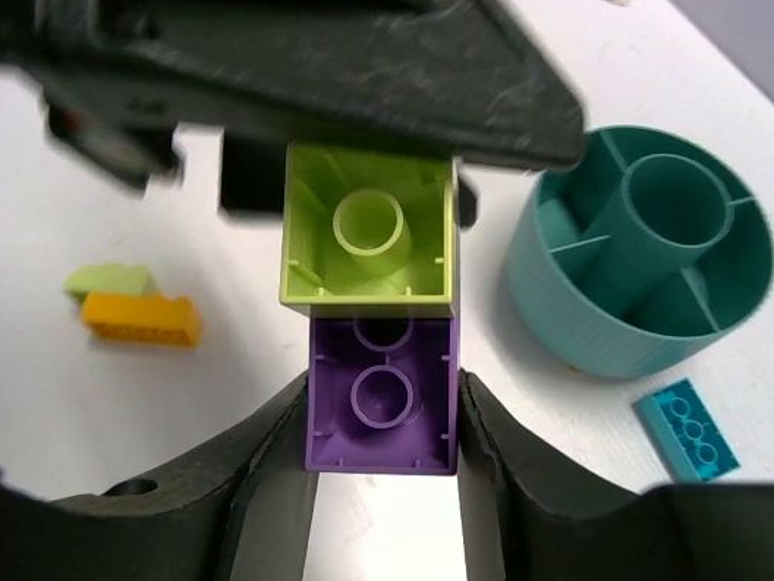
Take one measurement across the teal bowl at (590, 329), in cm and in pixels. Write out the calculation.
Real size ≈ 16.2 cm
Edges: (541, 341), (731, 170)
Apparent size = sqrt((731 - 541)^2 + (341 - 170)^2) = 256 px
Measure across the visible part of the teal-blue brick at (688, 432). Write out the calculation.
Real size ≈ 3.9 cm
Edges: (659, 449), (713, 419)
Apparent size = sqrt((713 - 659)^2 + (449 - 419)^2) = 62 px
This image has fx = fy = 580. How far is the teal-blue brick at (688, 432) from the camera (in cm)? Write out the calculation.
Distance from the camera = focal length * real size / apparent size = 580 * 3.9 / 62 = 36.5 cm
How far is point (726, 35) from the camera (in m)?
0.546
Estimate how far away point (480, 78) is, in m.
0.094
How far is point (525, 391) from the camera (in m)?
0.387
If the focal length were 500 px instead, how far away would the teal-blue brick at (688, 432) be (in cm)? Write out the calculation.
Distance from the camera = focal length * real size / apparent size = 500 * 3.9 / 62 = 31.5 cm
